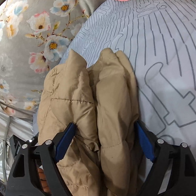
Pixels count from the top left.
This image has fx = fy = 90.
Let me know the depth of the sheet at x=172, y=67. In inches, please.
3.5 in
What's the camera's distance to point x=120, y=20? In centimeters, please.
24.3 cm
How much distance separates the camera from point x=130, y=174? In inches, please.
3.1 in
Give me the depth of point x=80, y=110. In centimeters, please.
11.5 cm
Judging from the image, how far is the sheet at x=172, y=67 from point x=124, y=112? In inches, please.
3.5 in
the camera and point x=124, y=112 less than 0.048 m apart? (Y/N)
N
